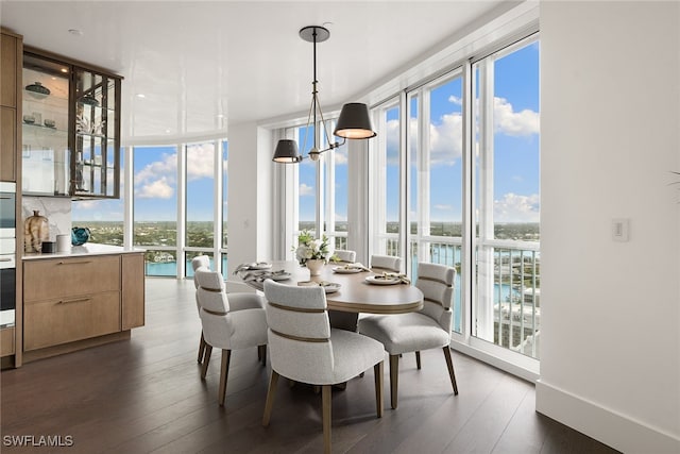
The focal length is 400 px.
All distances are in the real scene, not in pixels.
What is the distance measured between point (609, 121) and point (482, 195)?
4.90 ft

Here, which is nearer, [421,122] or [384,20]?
[384,20]

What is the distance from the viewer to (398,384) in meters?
2.95

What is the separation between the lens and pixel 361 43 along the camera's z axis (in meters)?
3.54

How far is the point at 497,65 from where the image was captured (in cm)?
352

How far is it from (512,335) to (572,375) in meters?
1.09

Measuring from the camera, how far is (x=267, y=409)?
7.58 ft

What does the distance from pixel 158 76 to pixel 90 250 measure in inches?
79.0

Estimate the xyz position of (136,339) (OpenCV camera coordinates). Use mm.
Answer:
(-2052, 1136, 4047)

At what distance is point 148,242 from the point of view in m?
8.38

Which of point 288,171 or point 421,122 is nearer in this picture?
point 421,122

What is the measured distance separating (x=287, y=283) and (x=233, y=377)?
914 millimetres

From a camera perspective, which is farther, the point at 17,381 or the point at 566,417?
the point at 17,381

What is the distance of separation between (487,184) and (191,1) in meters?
2.78

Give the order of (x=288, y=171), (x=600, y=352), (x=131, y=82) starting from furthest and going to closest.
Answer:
(x=288, y=171) > (x=131, y=82) > (x=600, y=352)

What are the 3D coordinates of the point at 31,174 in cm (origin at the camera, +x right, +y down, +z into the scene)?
(-276, -47, 359)

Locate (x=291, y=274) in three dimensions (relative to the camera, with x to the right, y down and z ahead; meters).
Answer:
(-0.38, 0.38, 3.19)

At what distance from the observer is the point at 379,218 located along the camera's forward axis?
517 cm

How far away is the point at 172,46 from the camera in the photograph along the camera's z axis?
143 inches

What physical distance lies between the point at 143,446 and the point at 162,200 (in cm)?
695

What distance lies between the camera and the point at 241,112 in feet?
19.7

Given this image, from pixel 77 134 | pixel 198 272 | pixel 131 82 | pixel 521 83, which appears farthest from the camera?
pixel 131 82

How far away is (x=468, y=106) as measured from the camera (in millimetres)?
3709
